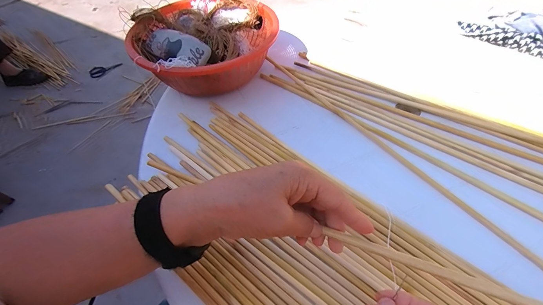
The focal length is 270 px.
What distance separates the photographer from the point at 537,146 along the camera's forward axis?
0.407 meters

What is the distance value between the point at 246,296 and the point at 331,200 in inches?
6.46

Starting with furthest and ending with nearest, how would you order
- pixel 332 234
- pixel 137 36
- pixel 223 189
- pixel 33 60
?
pixel 33 60, pixel 137 36, pixel 332 234, pixel 223 189

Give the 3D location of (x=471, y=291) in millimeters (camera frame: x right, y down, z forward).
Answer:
(218, 152, 301)

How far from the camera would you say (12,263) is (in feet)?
0.719

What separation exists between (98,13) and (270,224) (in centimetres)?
278.0

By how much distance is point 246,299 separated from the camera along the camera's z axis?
1.003ft

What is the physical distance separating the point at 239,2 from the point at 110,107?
4.366ft

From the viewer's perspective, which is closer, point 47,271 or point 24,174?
point 47,271

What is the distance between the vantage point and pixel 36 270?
21.9cm

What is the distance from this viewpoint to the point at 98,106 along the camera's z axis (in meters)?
1.586

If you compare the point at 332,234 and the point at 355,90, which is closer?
the point at 332,234

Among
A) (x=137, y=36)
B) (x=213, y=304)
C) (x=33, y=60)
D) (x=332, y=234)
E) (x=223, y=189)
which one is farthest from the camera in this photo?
(x=33, y=60)

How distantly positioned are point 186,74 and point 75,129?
1385 millimetres

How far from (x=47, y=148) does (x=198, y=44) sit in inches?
55.76

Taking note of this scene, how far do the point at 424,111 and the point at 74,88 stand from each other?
1.988 metres

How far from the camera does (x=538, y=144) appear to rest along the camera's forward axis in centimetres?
40.9

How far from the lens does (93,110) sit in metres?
1.548

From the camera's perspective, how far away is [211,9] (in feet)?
1.665

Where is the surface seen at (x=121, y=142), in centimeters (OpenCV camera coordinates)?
(-80.7, -5.3, 148.3)

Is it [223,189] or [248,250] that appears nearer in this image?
[223,189]

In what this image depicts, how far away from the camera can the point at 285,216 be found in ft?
0.657

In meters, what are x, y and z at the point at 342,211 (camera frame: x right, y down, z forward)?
(0.058, 0.048, 0.227)
